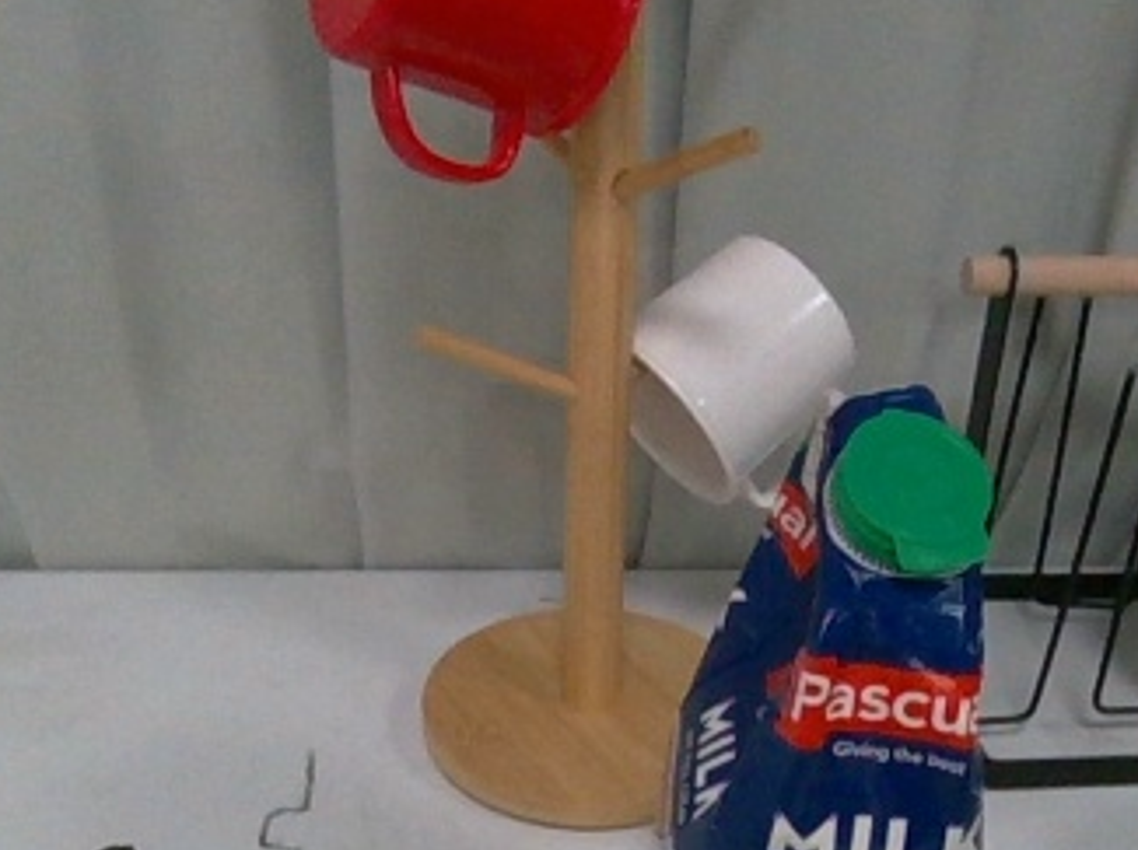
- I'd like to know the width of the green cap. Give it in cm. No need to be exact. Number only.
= 3
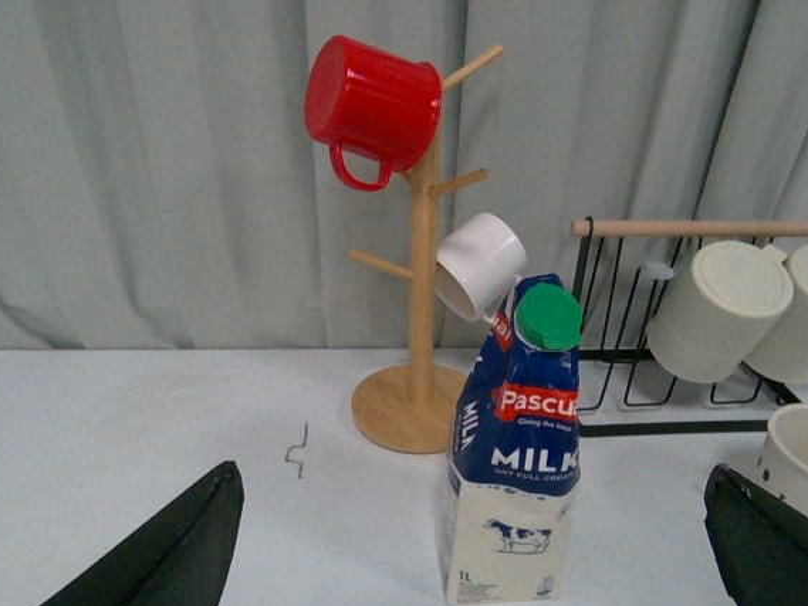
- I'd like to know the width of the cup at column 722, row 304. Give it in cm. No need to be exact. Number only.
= 8
